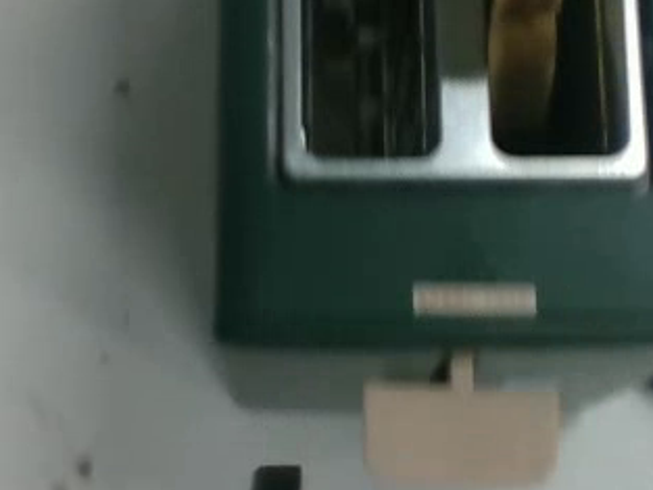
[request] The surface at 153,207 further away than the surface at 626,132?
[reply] yep
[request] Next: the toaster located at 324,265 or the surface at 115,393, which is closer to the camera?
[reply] the toaster located at 324,265
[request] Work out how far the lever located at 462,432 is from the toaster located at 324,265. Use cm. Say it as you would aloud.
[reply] six centimetres
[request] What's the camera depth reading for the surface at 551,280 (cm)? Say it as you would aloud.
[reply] thirty-one centimetres
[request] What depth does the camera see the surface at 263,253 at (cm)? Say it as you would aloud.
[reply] thirty-one centimetres
